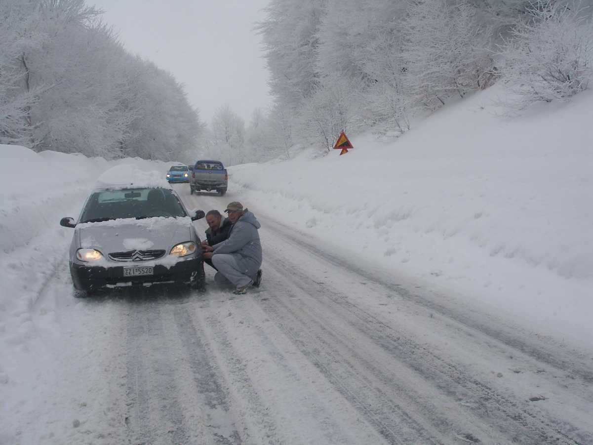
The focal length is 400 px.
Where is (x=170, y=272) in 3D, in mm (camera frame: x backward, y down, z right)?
(-5570, 700, -1756)

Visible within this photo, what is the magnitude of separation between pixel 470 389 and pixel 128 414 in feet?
9.14

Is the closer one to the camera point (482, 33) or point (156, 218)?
point (156, 218)

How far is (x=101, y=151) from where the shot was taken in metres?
28.3

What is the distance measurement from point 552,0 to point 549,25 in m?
8.21

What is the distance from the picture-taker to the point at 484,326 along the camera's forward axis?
4.78 m

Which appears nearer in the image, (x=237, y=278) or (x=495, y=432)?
(x=495, y=432)

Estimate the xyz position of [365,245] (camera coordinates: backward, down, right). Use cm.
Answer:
(-907, 52, 156)

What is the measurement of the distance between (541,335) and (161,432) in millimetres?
4055

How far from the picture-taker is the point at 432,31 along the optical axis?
1711 cm

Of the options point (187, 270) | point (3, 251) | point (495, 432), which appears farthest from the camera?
point (3, 251)

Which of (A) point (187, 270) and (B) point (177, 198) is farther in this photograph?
(B) point (177, 198)

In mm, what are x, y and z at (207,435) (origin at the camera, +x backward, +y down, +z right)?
(-2818, 1496, -628)

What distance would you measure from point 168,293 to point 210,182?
56.9 feet

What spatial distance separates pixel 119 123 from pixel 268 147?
48.1ft

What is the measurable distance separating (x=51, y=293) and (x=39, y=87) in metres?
18.9

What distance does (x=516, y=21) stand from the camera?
17703mm

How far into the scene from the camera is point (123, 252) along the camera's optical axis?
5.45 metres

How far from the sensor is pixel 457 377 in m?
3.63

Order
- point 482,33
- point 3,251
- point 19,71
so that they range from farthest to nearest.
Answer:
point 19,71 → point 482,33 → point 3,251

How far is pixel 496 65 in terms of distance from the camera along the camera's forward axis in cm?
1322

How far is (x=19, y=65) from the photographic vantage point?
20.8 metres

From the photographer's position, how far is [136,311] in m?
5.27
